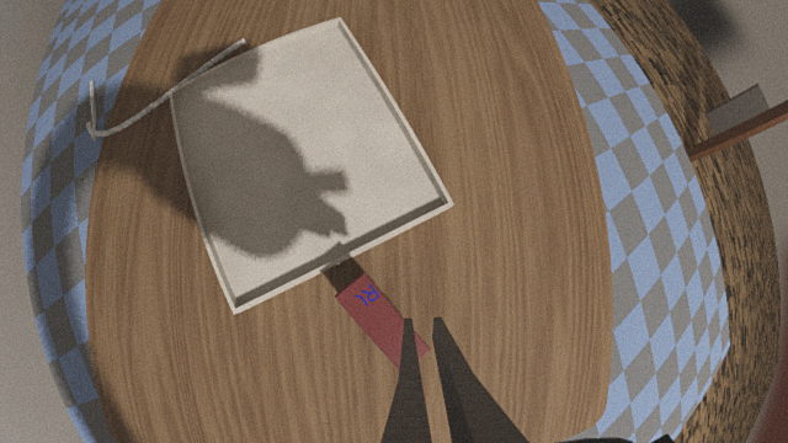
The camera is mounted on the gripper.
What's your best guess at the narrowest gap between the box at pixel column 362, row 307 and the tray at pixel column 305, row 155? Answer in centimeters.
1.1
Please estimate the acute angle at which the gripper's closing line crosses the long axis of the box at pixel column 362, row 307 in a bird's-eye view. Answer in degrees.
50
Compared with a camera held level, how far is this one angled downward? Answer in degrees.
77
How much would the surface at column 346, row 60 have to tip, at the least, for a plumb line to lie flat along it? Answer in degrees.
90
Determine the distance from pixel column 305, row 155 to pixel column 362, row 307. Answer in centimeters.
10.4
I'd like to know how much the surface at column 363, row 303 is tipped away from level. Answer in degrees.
0
